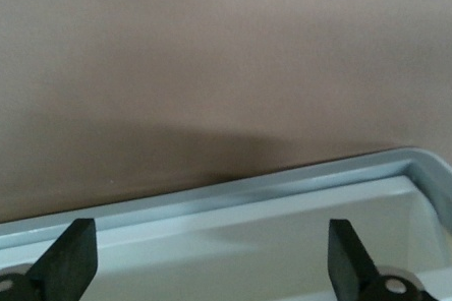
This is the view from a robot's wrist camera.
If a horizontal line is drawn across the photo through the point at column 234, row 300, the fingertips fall above it.
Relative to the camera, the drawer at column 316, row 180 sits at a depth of 19.7 centimetres.
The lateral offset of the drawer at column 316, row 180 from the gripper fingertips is 5.0 centimetres right.
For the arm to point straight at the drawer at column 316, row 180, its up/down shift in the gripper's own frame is 1.5 centimetres up.
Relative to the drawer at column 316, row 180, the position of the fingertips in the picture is lower.
